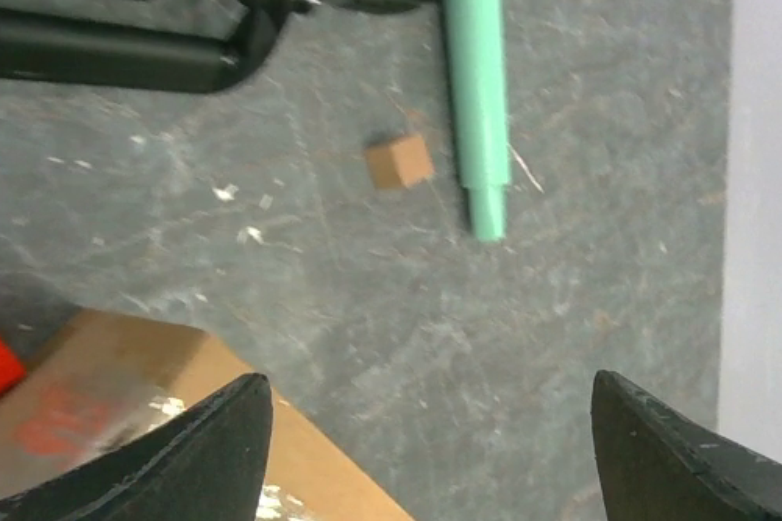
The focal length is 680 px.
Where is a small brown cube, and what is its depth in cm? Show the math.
Pixel: (400, 166)
Edges: (370, 173), (427, 154)
Span in the image = √((427 − 370)² + (173 − 154)²) = 60 px
Physical span ≈ 3.5 cm
Distance from the camera = focal length × physical span / span in the image = 680 × 3.5 / 60 = 39.7 cm
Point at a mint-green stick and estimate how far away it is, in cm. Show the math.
Pixel: (473, 2)
Edges: (452, 84), (505, 82)
Span in the image = √((505 − 452)² + (84 − 82)²) = 53 px
Physical span ≈ 3.3 cm
Distance from the camera = focal length × physical span / span in the image = 680 × 3.3 / 53 = 42.3 cm
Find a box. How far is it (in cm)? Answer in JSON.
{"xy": [125, 368], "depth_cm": 21.3}
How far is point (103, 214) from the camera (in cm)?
28.9
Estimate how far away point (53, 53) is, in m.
0.25
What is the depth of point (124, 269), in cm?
29.7
